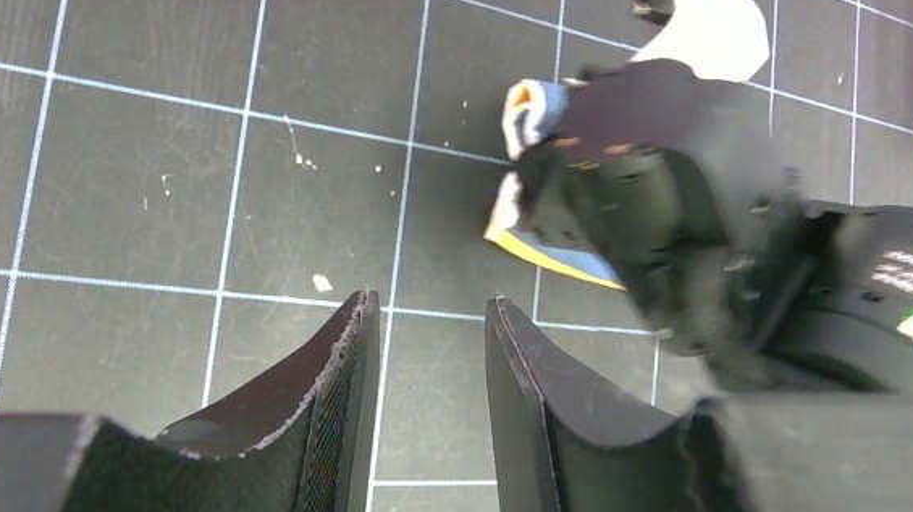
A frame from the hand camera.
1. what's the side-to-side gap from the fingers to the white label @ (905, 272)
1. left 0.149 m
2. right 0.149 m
2.
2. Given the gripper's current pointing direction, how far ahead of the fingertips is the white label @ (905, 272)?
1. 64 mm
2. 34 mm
2.
